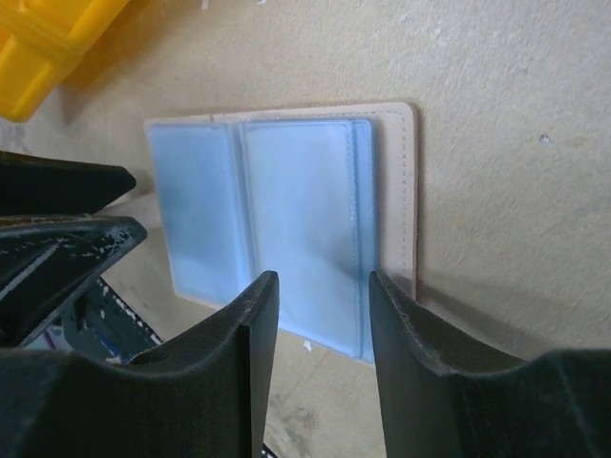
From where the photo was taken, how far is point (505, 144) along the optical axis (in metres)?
0.119

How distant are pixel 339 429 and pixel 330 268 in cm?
9.0

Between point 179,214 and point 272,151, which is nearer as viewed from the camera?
point 272,151

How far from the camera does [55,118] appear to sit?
327 millimetres

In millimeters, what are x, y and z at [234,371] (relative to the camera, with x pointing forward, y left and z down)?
(77, 13, 27)

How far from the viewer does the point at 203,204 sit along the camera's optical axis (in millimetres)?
223

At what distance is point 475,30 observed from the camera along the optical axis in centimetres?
11.6

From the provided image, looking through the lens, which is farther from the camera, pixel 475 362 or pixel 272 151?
pixel 272 151

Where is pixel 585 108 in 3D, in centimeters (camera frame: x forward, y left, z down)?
(10.3, -7.3, -3.1)

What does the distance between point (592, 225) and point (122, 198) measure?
271 mm

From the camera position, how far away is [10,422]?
0.103 feet

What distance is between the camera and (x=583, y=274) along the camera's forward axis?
11.3 cm

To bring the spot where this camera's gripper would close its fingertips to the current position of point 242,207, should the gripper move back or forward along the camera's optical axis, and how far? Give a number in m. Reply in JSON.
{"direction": "forward", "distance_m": 0.052}

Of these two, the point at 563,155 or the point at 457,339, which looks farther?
the point at 563,155

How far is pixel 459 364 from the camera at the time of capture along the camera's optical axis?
0.217 ft

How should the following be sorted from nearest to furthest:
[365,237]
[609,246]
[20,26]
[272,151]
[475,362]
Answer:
[475,362] < [609,246] < [365,237] < [272,151] < [20,26]

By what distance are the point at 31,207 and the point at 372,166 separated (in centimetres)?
18.9

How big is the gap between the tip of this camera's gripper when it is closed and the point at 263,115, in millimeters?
77

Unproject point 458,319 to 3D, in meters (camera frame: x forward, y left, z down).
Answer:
(0.143, -0.054, 0.032)

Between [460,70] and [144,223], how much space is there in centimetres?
22.2

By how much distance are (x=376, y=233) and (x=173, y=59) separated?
0.139m

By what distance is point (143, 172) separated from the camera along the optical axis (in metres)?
0.261

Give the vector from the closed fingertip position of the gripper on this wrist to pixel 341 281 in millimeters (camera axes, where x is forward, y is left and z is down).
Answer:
(23, -9, 4)

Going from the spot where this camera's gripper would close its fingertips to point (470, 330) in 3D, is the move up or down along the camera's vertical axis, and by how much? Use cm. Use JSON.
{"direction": "down", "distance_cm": 1.8}

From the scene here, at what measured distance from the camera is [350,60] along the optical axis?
0.476ft

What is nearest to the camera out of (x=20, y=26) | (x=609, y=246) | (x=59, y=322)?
(x=609, y=246)

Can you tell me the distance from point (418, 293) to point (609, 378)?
0.404ft
